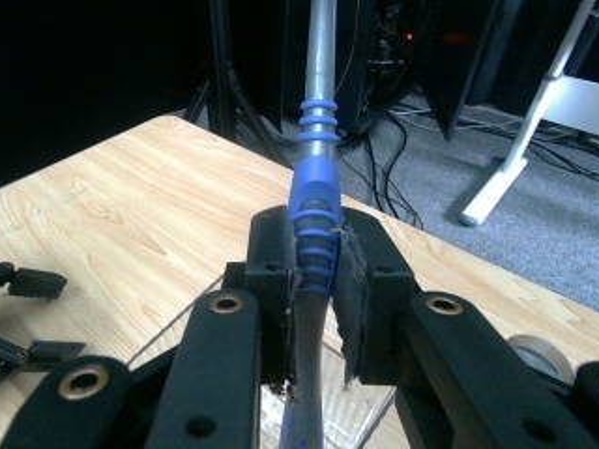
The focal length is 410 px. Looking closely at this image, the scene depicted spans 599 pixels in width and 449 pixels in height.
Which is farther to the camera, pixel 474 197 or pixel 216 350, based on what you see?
pixel 474 197

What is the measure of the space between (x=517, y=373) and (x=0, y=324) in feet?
1.291

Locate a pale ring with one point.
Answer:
(534, 352)

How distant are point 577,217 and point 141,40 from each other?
1571mm

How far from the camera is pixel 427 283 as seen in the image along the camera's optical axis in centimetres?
38.9

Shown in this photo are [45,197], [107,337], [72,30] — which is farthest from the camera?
[72,30]

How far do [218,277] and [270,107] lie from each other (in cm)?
120.2

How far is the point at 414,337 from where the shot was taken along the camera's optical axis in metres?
0.071

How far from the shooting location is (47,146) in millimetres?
1082

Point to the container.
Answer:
[356,401]

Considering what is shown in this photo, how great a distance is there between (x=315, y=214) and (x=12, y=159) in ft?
3.961

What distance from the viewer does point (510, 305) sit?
0.376m

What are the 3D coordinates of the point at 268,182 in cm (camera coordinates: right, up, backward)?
(-3.9, 5.2, -49.7)

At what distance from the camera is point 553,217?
1479mm

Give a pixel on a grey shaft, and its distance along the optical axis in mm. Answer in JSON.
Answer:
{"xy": [317, 188], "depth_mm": 99}

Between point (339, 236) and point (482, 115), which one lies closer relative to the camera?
point (339, 236)

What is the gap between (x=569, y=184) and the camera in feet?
5.379

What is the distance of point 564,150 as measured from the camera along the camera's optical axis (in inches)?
71.29

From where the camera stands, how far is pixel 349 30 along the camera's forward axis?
4.583 ft

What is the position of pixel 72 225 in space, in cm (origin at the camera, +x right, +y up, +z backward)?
(-24.4, -0.1, -41.8)
